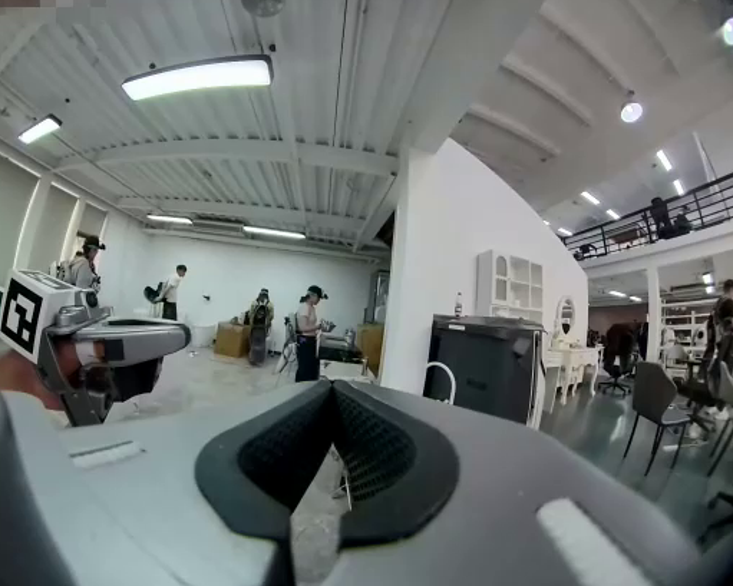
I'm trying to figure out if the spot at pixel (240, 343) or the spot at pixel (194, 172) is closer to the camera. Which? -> the spot at pixel (194, 172)
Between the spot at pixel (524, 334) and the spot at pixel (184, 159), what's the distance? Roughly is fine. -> ~3.8 m
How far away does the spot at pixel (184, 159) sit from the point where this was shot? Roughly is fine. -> ~1.9 m
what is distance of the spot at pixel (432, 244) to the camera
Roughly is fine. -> ~1.5 m
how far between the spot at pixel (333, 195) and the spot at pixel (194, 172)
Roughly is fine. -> ~2.1 m
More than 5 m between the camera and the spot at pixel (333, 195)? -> no
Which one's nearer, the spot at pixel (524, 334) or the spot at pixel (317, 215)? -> the spot at pixel (524, 334)
